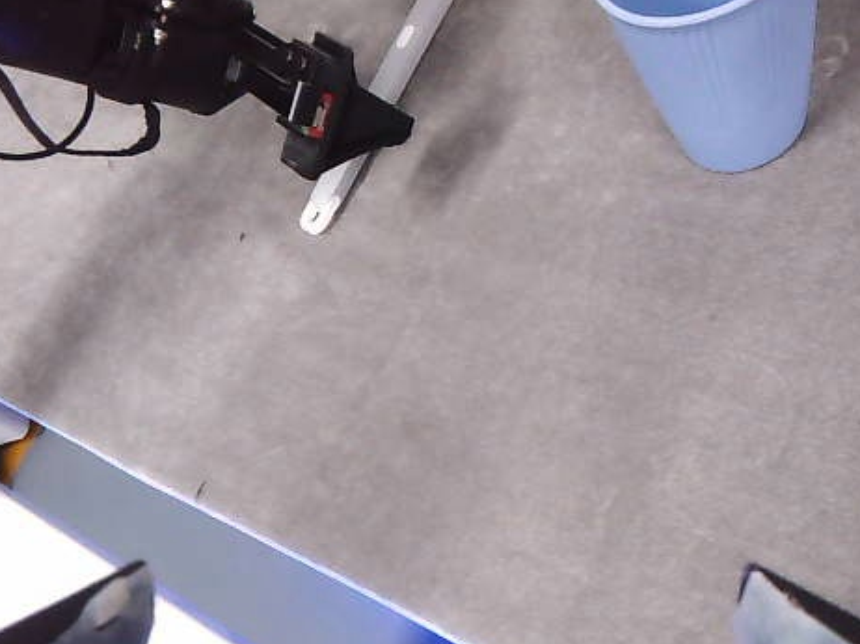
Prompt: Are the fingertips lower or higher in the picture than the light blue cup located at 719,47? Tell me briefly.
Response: The fingertips are lower in the picture.

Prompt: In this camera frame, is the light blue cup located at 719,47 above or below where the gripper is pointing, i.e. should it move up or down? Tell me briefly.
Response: Up, in its own frame.

